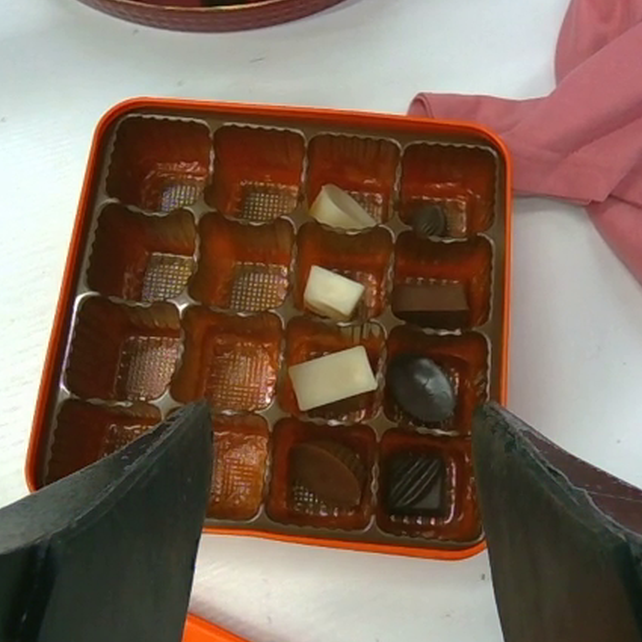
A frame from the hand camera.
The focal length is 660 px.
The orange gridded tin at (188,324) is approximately 18 cm in width.
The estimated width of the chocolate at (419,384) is 3 cm.
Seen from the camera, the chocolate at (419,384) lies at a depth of 29 cm.
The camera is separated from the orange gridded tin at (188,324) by 29 cm.
